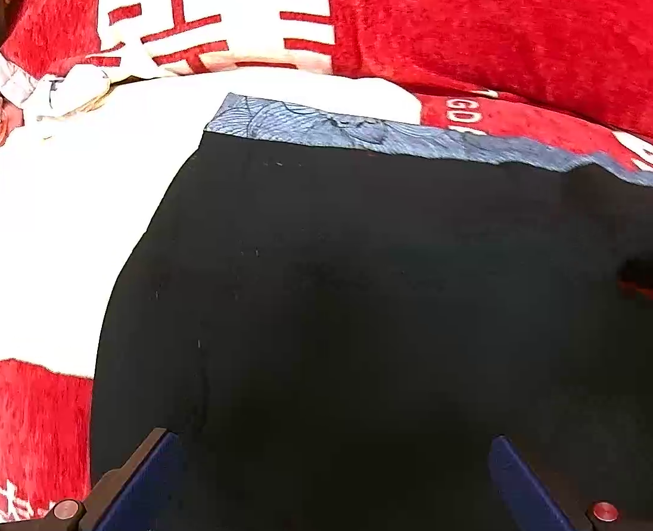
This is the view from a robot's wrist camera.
### distance from camera to pixel (208, 165)? Use inches. Just the number.
10.3

### distance from camera to pixel (400, 323)? Use inches. Just the number.
7.0

### distance from camera to pixel (241, 363)? Use inches. Just the number.
6.9

### distance from camera to pixel (235, 126)? Use inches. Just the number.
11.3

